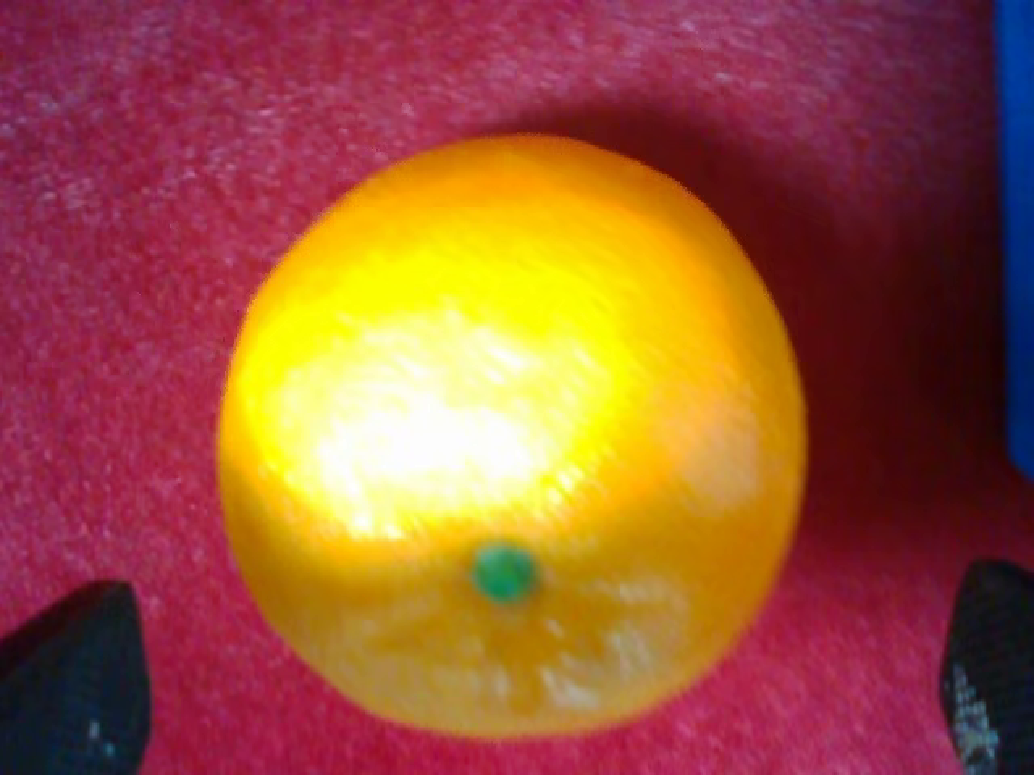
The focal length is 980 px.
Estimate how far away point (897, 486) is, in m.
0.179
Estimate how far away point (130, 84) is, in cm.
15.1
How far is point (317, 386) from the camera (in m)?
0.103
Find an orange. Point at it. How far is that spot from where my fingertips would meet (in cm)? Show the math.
Where the fingertips would meet: pixel (553, 632), depth ≈ 12.4 cm
Orange: pixel (511, 423), depth ≈ 9.8 cm
Ahead = object depth - fingertip depth = 9.8 - 12.4 = -2.6 cm
Right of the fingertips ≈ -0.5 cm
Down from the fingertips ≈ -2.7 cm
Total distance = √(ahead² + right² + down²) = √((-2.6)² + (-0.5)² + (-2.7)²) = 3.8 cm
